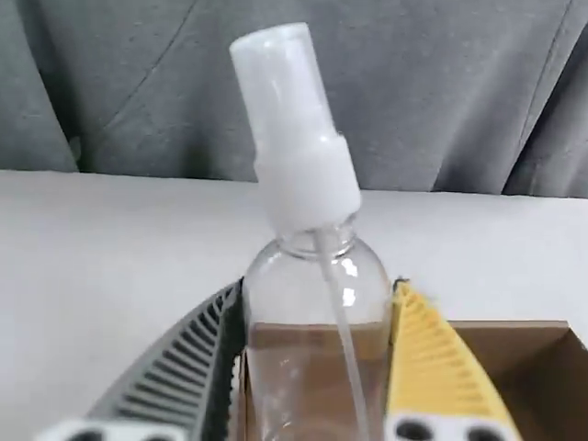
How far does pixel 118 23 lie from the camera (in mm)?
285

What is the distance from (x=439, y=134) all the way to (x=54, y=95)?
1.023 feet

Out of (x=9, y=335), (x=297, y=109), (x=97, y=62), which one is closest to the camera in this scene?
(x=297, y=109)

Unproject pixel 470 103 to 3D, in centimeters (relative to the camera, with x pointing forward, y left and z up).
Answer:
(33.0, -13.9, 9.5)

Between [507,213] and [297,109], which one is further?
[507,213]

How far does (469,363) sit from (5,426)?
20.8 centimetres

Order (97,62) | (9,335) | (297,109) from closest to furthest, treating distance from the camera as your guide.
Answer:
(297,109) → (9,335) → (97,62)

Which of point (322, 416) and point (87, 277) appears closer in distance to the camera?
point (322, 416)

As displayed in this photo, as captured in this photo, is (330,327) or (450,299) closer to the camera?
(330,327)

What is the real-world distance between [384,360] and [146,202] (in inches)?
10.36

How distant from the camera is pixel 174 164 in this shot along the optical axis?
360 mm

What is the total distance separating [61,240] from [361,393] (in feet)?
0.83

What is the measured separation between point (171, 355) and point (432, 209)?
0.29 metres

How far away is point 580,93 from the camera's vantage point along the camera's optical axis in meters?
0.32

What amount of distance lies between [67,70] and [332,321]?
31.0cm

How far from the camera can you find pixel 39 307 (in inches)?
9.55

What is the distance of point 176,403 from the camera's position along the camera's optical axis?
0.08 meters

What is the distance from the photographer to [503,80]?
1.043 feet

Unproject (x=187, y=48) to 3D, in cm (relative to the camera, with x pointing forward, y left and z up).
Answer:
(29.4, 7.6, 12.3)

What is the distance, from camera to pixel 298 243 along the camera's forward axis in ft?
0.34

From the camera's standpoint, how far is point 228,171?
36.2 cm

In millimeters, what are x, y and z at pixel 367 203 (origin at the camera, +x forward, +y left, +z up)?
(349, -61, 16)

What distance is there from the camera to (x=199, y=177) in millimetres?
372
